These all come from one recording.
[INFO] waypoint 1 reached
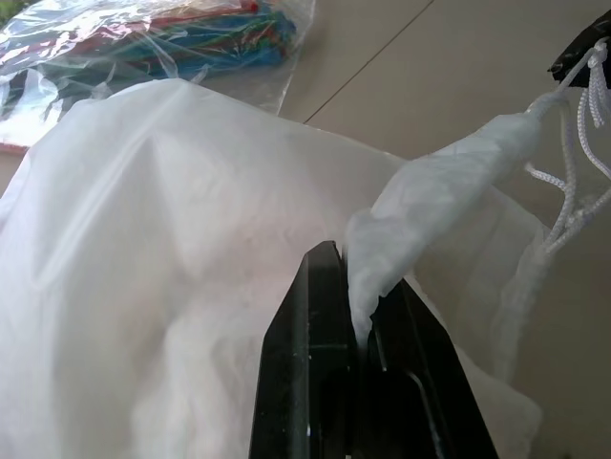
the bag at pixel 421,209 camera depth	7.7 cm.
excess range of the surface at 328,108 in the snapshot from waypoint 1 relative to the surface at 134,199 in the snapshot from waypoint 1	17.2 cm.
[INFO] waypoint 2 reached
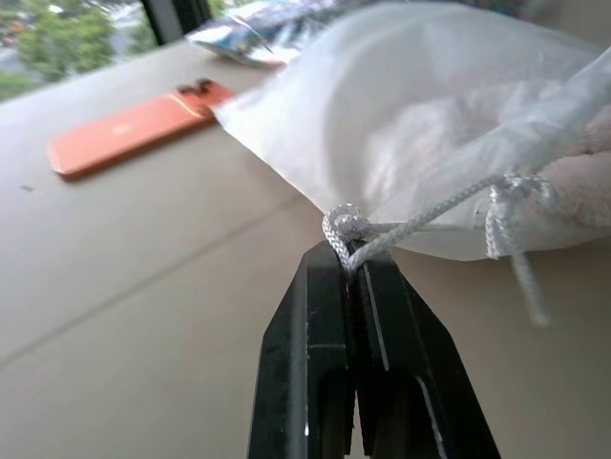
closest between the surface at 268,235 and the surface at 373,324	The surface at 373,324.
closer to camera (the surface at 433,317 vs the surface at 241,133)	The surface at 433,317.
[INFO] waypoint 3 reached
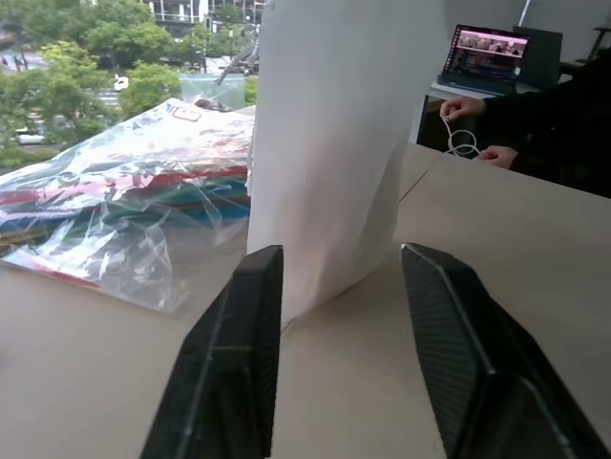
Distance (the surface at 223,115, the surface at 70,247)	33.8 cm.
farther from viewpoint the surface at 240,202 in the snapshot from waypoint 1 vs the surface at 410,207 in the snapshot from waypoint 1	The surface at 240,202 in the snapshot from waypoint 1.
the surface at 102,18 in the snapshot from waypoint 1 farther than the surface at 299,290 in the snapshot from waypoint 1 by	23.4 cm.
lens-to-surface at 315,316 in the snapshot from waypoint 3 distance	28.7 cm.
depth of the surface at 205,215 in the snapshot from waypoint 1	11.9 cm.
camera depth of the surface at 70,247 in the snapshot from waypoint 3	29.0 cm.
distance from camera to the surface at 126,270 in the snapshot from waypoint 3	28.6 cm.
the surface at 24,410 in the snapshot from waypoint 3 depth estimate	20.5 cm.
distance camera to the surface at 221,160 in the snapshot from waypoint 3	40.3 cm.
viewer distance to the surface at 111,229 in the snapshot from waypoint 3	30.5 cm.
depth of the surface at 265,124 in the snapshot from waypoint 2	25.5 cm.
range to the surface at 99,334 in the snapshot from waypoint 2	20.8 cm.
